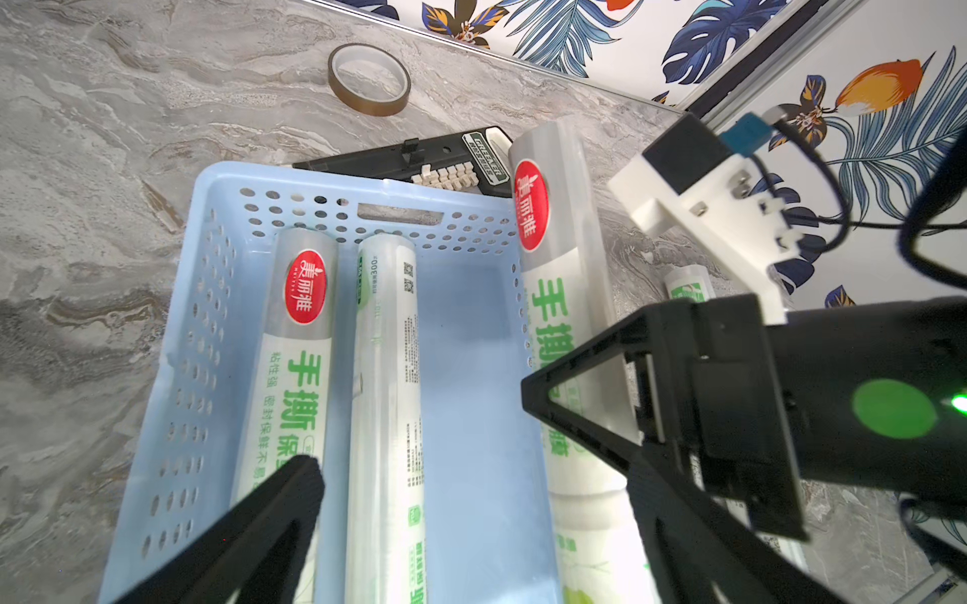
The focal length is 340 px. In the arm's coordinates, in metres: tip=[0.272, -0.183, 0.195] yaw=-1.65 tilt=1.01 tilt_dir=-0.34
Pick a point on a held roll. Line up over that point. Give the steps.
Held roll: at (554, 292)
Spot straight below the gripper: (390, 478)
Offset right in the image ≈ 0.058 m
Offset up in the image ≈ 0.082 m
Image right, in the arm's axes = (cos(yaw), sin(yaw)) = (cos(-1.65), sin(-1.65)) = (-0.079, -0.997)
Image up, in the arm's axes = (-sin(yaw), cos(yaw)) = (0.997, -0.079)
Move = offset right × image right + offset up × image up = 0.058 × (-0.079, -0.997) + 0.082 × (0.997, -0.079) = (0.077, -0.064) m
Target = tip + move = (0.272, -0.183) + (0.077, -0.064) = (0.349, -0.247) m
Length of the move = √(0.077² + (-0.064)²) = 0.100 m
Lined up before moving (within 0.02 m)? 0.100 ≥ 0.02, so no
